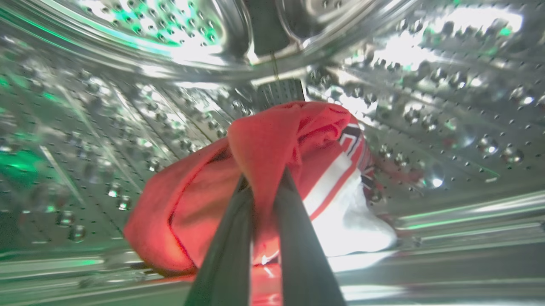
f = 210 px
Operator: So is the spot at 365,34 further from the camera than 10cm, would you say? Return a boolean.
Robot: true
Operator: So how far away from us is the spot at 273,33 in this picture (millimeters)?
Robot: 286mm
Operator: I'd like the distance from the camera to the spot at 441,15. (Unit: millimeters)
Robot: 220mm
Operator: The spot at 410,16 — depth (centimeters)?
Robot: 24.0cm
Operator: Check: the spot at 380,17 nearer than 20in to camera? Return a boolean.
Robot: true
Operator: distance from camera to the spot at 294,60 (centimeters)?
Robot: 31.0cm
